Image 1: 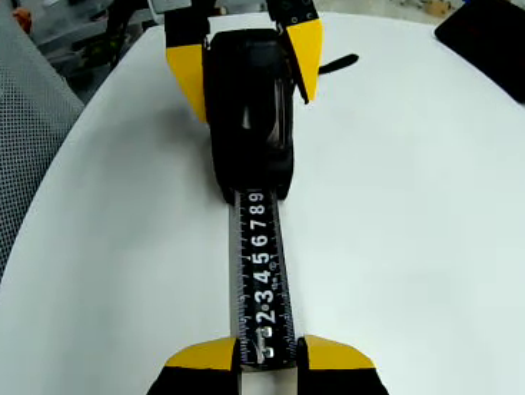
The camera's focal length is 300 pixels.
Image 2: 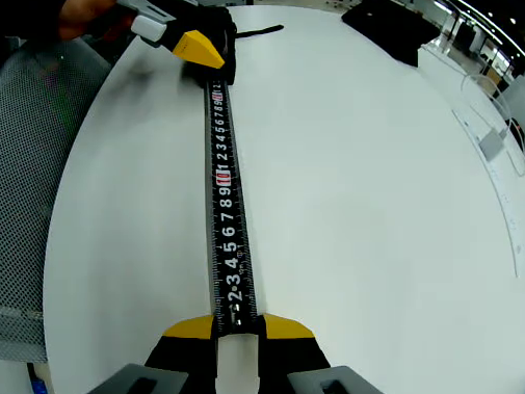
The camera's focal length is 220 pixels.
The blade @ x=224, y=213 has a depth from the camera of thirteen centimetres.
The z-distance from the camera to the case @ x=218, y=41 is eighteen centimetres.
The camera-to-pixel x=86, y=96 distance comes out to twenty-three centimetres.
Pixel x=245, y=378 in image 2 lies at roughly ten centimetres from the camera.
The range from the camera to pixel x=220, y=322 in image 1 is thirteen centimetres.
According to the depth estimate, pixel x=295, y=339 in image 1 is thirteen centimetres from the camera.
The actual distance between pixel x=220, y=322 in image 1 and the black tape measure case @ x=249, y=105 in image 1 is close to eleven centimetres.
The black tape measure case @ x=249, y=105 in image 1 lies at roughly fifteen centimetres from the camera.
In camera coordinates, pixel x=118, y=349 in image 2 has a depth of ten centimetres.
